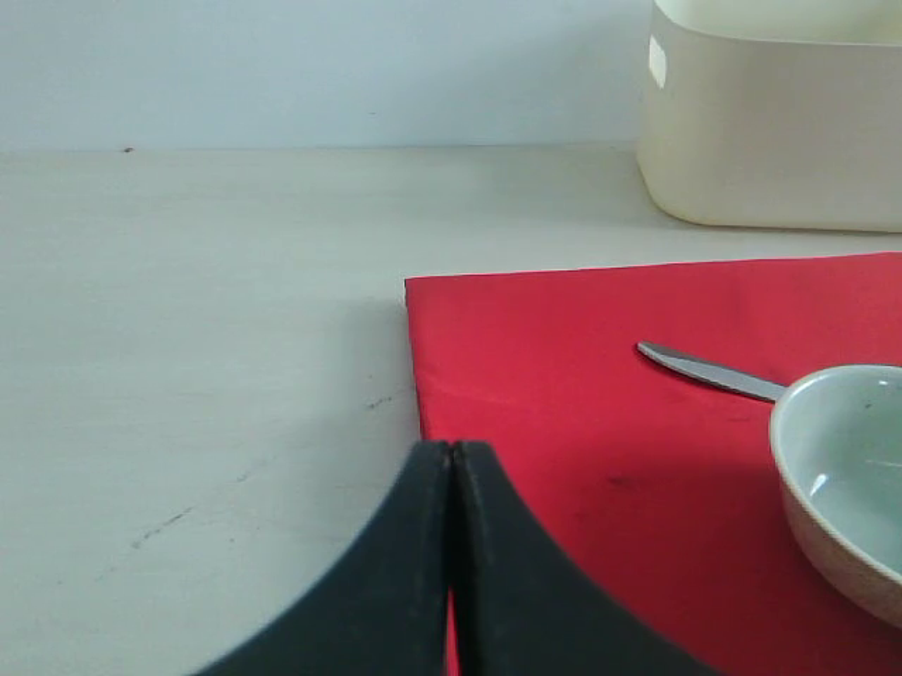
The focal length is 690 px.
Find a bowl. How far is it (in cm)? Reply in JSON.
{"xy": [837, 418], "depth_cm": 30.3}
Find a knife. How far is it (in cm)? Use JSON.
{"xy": [727, 379], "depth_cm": 36.1}
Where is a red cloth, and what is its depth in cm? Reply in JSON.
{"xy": [643, 468], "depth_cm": 32.0}
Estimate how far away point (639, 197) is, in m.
0.560
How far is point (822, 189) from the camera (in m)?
0.479
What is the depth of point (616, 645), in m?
0.063
